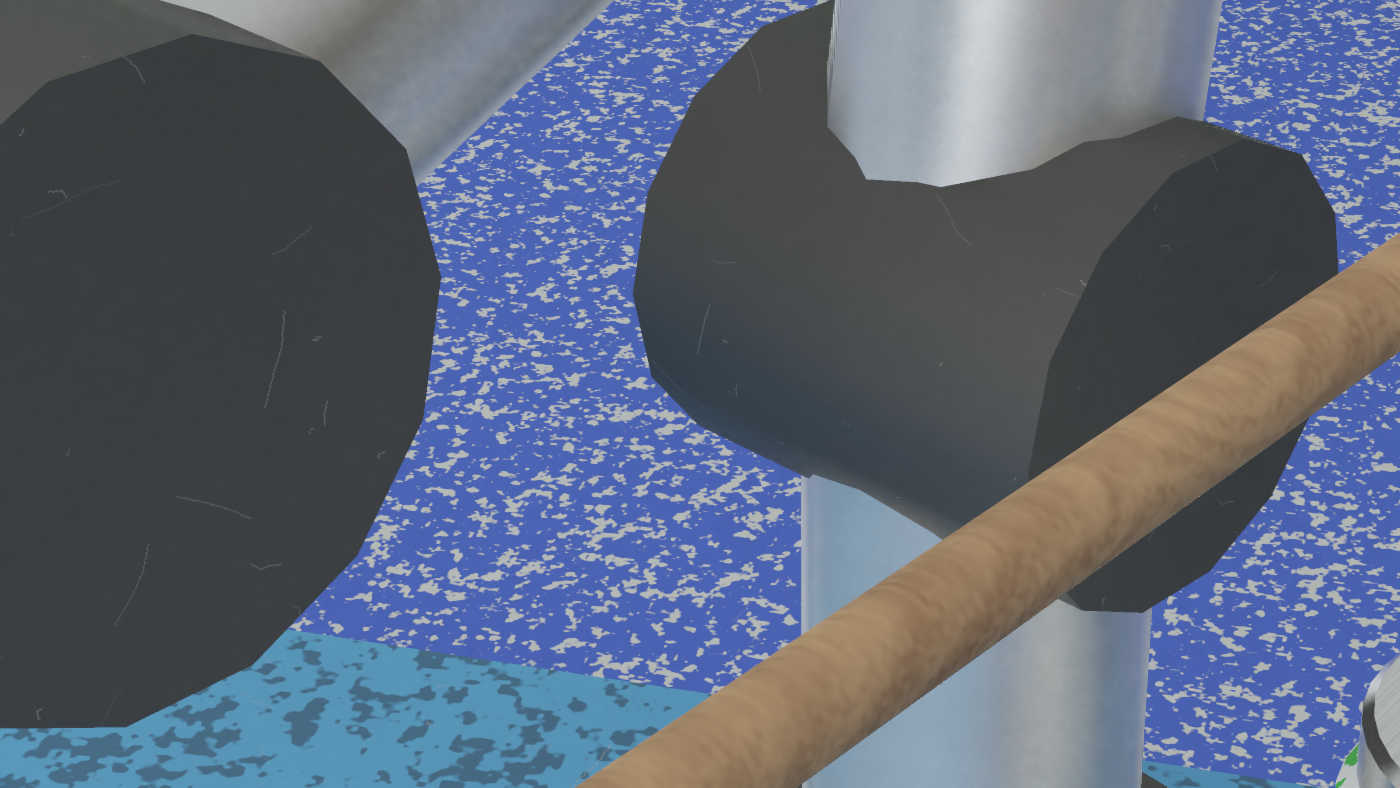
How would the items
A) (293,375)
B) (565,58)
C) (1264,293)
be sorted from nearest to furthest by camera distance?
(293,375) → (1264,293) → (565,58)

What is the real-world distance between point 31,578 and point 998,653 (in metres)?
0.26

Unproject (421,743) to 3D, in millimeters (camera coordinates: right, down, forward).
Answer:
(-71, 89, 783)

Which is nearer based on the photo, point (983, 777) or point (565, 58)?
point (983, 777)

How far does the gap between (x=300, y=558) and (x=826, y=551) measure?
0.692 ft

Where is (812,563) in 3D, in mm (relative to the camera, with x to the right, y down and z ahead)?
(23, 34, 622)

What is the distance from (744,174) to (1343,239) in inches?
84.37

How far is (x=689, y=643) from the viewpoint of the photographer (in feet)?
6.97

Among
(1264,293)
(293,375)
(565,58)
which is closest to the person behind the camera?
(293,375)

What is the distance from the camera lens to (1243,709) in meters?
2.04

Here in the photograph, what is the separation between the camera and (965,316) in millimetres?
550

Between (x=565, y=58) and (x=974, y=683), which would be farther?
(x=565, y=58)

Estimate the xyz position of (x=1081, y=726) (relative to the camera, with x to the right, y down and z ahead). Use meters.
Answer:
(0.077, 0.067, 0.618)

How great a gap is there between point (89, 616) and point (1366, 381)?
2.13m

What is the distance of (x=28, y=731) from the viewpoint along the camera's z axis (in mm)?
791

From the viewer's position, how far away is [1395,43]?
3.04m

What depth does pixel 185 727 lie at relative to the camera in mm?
792

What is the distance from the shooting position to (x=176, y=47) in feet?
1.23

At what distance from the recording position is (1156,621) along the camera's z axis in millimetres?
2137

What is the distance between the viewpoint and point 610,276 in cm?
262.3

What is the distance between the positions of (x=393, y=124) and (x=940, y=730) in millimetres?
232

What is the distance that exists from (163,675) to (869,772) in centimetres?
24.6
